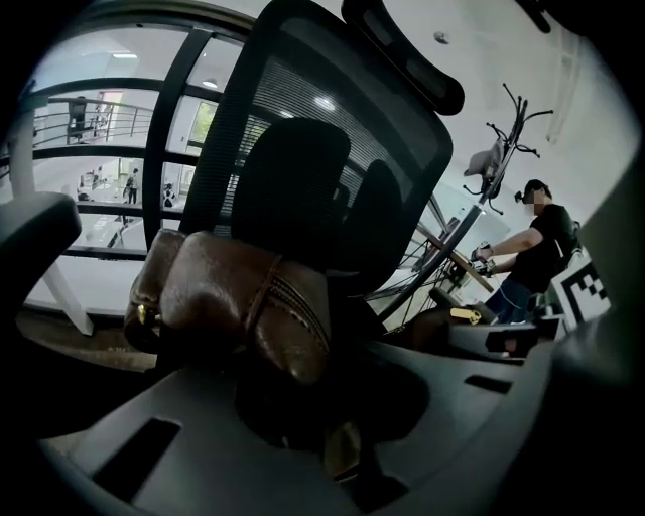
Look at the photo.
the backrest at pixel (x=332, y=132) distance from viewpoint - 7.3 inches
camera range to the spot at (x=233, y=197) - 6.5 inches
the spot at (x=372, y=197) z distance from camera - 10.5 inches
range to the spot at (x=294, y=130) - 6.5 inches
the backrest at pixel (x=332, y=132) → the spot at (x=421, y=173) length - 9.9 inches
